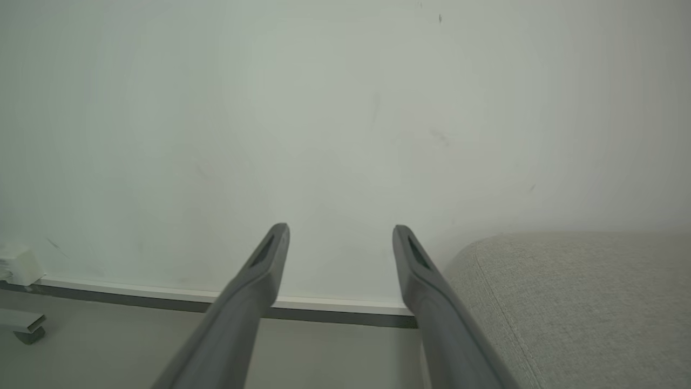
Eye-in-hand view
how far the white wall at [324, 108] from the spot at [134, 192]

~42.6 centimetres.

Give the range difference of the spot at [277, 176] relative to the white wall at [324, 108].

~6.3 centimetres.

Which object has the greater depth, the spot at [591, 52] or the spot at [75, 166]?

The spot at [75, 166].

From the camera's point of view, which is nearer: the spot at [134, 192] or the spot at [422, 271]?

The spot at [422, 271].

